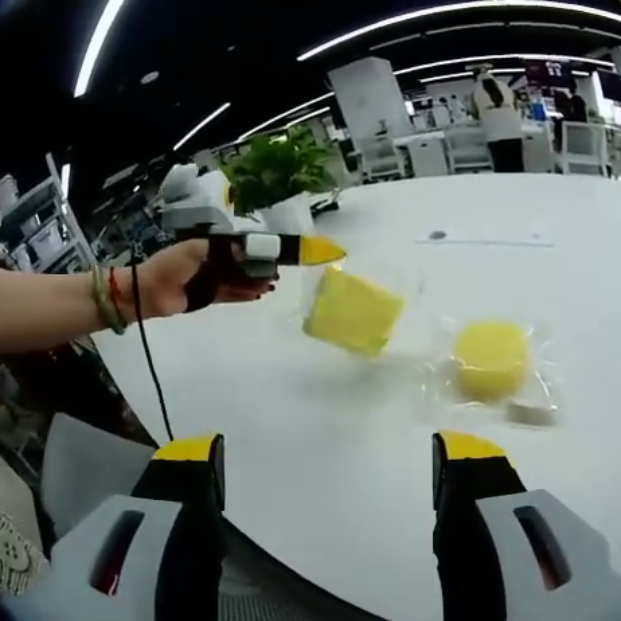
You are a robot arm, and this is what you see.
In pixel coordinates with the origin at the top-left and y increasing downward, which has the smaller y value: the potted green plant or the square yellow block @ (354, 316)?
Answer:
the potted green plant
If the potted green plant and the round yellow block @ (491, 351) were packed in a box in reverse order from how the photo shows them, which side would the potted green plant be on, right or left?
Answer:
right
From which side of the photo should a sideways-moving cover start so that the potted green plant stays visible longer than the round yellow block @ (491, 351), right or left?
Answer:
right
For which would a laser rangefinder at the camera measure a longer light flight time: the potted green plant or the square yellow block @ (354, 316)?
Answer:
the potted green plant
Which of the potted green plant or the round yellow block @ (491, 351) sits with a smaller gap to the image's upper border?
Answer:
the potted green plant
